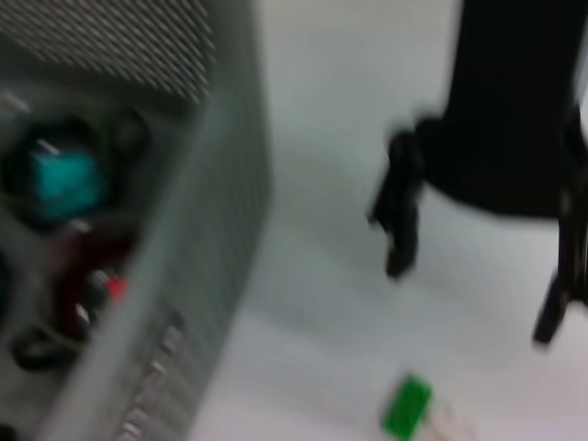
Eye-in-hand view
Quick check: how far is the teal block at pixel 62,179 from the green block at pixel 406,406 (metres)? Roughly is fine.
0.25 metres
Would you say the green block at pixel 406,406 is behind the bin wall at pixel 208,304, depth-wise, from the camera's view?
Yep
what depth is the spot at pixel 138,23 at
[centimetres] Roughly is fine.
32 centimetres
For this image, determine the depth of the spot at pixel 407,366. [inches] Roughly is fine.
13 inches
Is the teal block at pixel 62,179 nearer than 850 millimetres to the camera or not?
Yep
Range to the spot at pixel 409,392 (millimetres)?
311 millimetres
